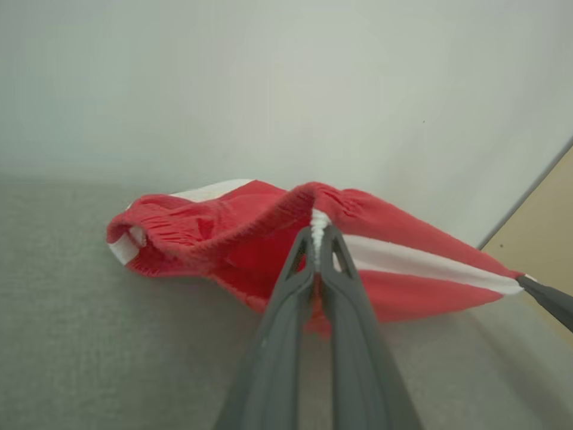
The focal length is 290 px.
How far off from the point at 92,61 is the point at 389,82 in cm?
47.4

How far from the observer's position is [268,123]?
1.644 ft

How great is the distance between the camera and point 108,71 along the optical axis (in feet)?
1.24

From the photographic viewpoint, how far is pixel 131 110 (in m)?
0.41

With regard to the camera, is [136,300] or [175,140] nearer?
[136,300]

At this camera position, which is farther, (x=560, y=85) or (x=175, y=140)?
(x=560, y=85)

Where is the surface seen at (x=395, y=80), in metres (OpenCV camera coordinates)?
(0.213, -0.261, 0.556)

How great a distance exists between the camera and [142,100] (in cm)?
40.9

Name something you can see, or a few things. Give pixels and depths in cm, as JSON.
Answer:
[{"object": "white wall", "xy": [289, 89], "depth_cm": 48.3}]

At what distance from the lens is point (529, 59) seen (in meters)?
0.65

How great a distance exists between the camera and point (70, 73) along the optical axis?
0.36m

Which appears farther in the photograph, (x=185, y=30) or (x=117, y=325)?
(x=185, y=30)

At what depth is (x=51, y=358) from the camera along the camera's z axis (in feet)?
0.49

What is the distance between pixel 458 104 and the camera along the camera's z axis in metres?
0.65

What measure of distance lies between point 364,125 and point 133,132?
1.340 ft

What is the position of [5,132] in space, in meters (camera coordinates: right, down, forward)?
(-0.336, -0.098, 0.365)

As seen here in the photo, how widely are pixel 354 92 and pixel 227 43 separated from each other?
0.24m

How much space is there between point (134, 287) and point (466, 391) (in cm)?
29.4
